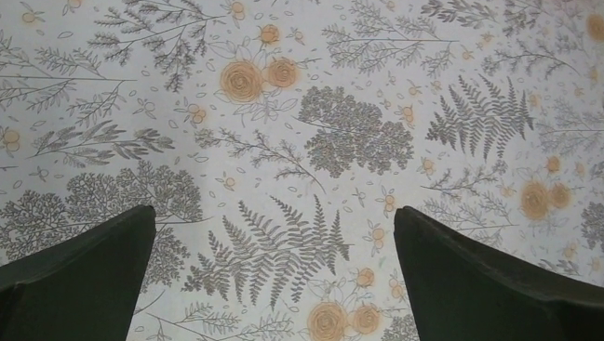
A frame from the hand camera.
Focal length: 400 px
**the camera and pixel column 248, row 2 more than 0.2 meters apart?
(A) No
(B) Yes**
(B)

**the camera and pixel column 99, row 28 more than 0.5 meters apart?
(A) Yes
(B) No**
(B)

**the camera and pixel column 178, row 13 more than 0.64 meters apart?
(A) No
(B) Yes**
(A)

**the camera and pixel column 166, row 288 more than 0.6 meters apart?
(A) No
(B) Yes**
(A)

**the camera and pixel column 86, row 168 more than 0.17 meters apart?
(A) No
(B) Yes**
(B)

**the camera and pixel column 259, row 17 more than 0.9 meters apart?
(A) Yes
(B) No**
(B)

